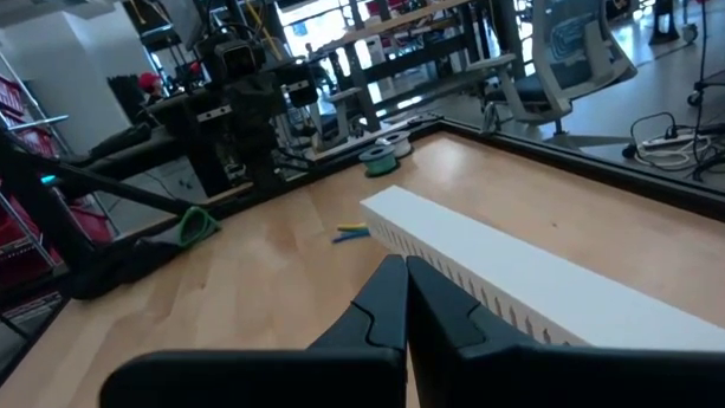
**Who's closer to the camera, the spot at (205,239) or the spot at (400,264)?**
spot at (400,264)

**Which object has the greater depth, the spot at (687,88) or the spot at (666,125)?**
spot at (687,88)

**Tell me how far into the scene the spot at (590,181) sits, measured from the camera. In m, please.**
0.456

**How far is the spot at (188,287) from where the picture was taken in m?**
0.533

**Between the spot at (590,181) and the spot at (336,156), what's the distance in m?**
0.489

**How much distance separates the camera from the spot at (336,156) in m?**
0.812

